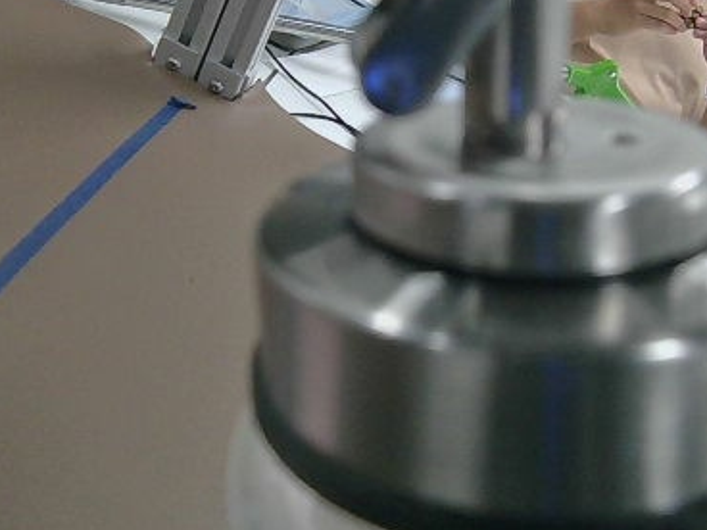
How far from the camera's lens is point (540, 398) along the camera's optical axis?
0.565 feet

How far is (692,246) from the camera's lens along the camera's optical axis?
0.651 feet

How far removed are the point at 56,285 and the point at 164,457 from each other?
0.105 m

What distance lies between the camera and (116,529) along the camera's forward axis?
348 mm

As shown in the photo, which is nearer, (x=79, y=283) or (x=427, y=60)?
(x=427, y=60)

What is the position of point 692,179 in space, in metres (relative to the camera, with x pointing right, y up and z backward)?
(0.076, 0.019, -0.195)

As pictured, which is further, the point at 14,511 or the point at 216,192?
the point at 216,192

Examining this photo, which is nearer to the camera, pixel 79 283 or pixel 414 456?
pixel 414 456

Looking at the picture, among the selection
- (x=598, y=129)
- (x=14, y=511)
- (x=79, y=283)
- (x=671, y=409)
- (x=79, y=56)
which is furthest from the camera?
(x=79, y=56)

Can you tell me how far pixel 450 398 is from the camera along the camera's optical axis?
0.173 m

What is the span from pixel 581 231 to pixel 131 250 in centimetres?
33.1

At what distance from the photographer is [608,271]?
18.4 centimetres

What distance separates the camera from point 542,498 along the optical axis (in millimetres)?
180

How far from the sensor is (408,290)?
0.181m

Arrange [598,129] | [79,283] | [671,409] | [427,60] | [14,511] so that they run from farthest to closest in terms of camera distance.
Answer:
[79,283]
[14,511]
[598,129]
[671,409]
[427,60]

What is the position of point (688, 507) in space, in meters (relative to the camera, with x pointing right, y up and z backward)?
(0.075, -0.055, -0.200)

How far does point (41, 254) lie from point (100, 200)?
0.059 meters

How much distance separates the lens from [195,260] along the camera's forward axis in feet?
1.590

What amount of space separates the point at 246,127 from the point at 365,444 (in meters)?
0.453

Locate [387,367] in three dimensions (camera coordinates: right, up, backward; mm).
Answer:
(7, -20, -175)

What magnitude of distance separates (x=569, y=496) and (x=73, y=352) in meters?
0.277

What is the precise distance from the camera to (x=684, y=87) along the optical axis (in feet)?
4.696
